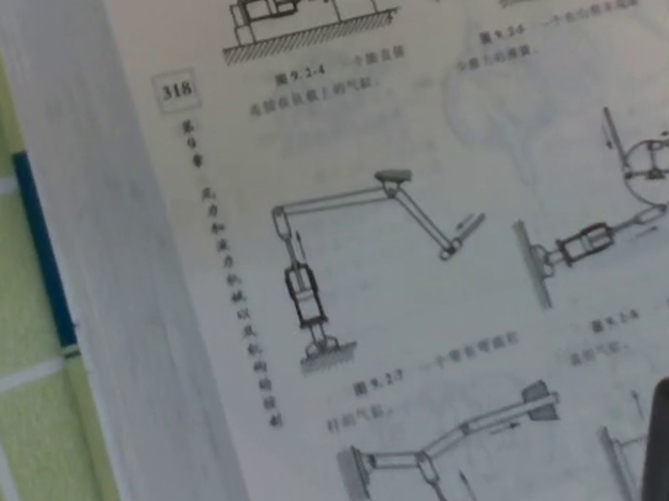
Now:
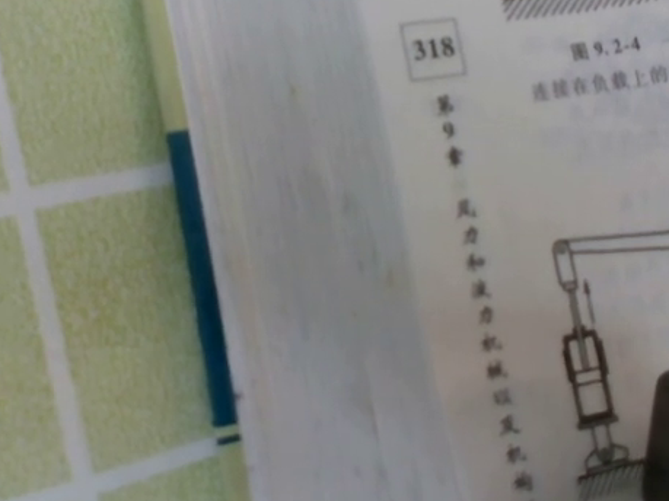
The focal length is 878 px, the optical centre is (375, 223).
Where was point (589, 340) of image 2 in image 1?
[303, 270]
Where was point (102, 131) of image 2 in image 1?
out of view
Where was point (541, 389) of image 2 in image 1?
[268, 299]
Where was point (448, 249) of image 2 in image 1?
[197, 222]
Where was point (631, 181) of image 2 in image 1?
[324, 161]
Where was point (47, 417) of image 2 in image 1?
out of view
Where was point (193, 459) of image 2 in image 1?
[47, 369]
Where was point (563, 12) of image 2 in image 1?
[273, 54]
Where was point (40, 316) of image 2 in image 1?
out of view
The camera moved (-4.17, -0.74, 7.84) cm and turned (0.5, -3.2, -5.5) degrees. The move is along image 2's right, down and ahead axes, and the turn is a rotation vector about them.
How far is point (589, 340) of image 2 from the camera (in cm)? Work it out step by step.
In image 1: (303, 270)
Lens distortion: small
Corrected for the turn = (303, 270) rotated by (-0.5, 3.2, 5.5) degrees = (348, 273)
Parallax in x = 348 - 589 = -241 px
Pixels from centre = 348 - 375 = -27 px
Depth = (focal length * move right - pixels from centre * move ahead) / parallax = (878 * (-4.17) - (-27) * 7.84) / (-241) = (-3661.26 - (-211.68)) / (-241) = -3449.58 / (-241) = 14.3 cm
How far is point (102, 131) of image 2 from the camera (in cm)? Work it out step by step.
In image 1: out of view, so can't triangulate
Depth by eye: about 14.8 cm
